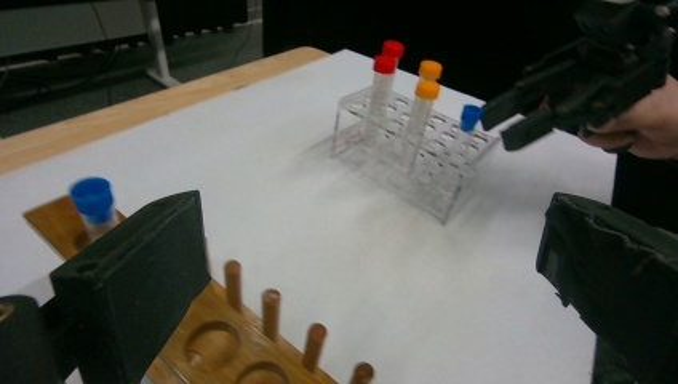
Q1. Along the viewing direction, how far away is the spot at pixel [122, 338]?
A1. Around 6.0 centimetres.

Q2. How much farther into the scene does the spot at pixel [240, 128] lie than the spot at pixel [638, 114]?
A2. The spot at pixel [240, 128] sits 15.2 centimetres further back.

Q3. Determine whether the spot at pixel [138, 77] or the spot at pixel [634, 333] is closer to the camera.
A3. The spot at pixel [634, 333] is the nearer one.

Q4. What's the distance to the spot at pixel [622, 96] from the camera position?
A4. The depth is 25.7 centimetres.

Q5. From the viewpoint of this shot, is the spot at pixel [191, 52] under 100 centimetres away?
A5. Nope.

